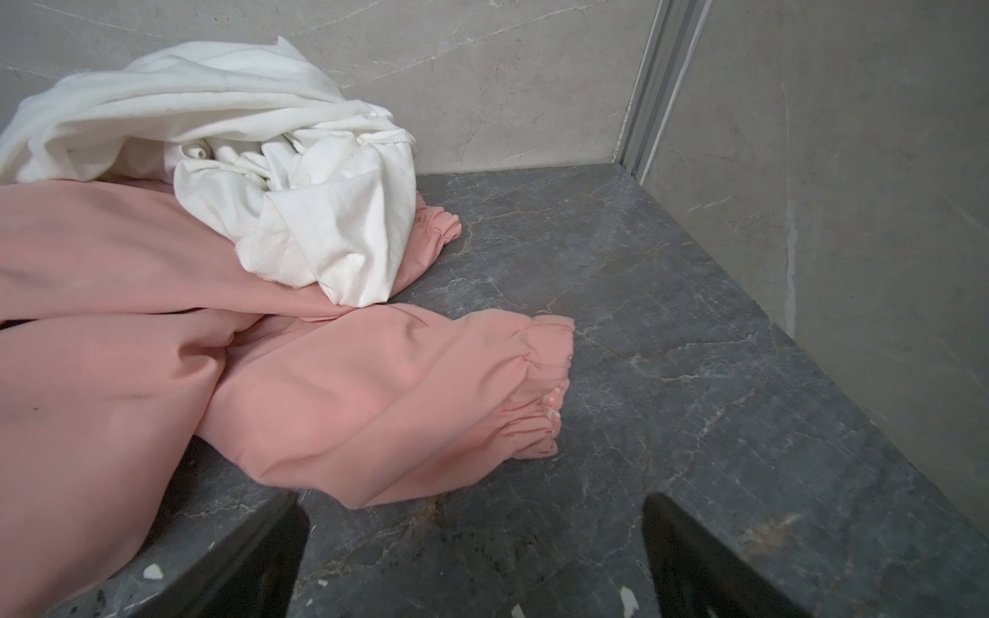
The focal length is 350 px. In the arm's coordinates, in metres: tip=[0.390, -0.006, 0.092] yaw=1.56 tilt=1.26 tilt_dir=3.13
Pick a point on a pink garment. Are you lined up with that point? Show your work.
Pink garment: at (448, 413)
Where the gripper would land if lowered straight down: (466, 576)
Gap right in the picture ≈ -0.010 m
Gap up in the picture ≈ 0.049 m
Picture right, in the arm's axes = (cos(yaw), sin(yaw)) = (cos(1.56), sin(1.56)) = (0.011, 1.000)
Picture up, in the arm's axes = (-sin(yaw), cos(yaw)) = (-1.000, 0.011)
Move = gap right · picture right + gap up · picture up = -0.010 · (0.011, 1.000) + 0.049 · (-1.000, 0.011) = (-0.049, -0.009) m
New position = tip + move = (0.390, -0.006) + (-0.049, -0.009) = (0.341, -0.015) m
Distance to move = √((-0.049)² + (-0.009)²) = 0.050 m
Lined up (within 0.02 m)? 0.050 ≥ 0.02, so no
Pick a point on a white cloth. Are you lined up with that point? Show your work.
White cloth: at (286, 164)
Where the gripper would land if lowered straight down: (466, 576)
Gap right in the picture ≈ -0.131 m
Gap up in the picture ≈ 0.214 m
Picture right, in the arm's axes = (cos(yaw), sin(yaw)) = (cos(1.56), sin(1.56)) = (0.011, 1.000)
Picture up, in the arm's axes = (-sin(yaw), cos(yaw)) = (-1.000, 0.011)
Move = gap right · picture right + gap up · picture up = -0.131 · (0.011, 1.000) + 0.214 · (-1.000, 0.011) = (-0.215, -0.129) m
New position = tip + move = (0.390, -0.006) + (-0.215, -0.129) = (0.175, -0.135) m
Distance to move = √((-0.215)² + (-0.129)²) = 0.251 m
Lined up (within 0.02 m)? 0.251 ≥ 0.02, so no
